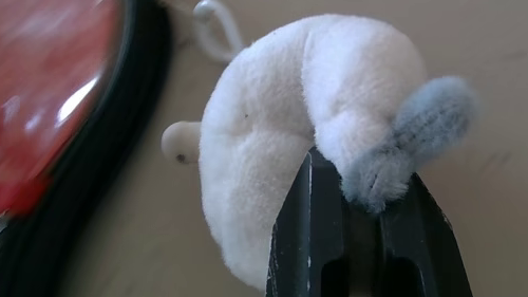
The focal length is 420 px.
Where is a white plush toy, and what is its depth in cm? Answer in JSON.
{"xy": [250, 96], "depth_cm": 12.0}
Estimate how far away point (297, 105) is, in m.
0.117
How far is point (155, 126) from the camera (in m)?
0.169
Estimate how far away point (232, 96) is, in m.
0.124
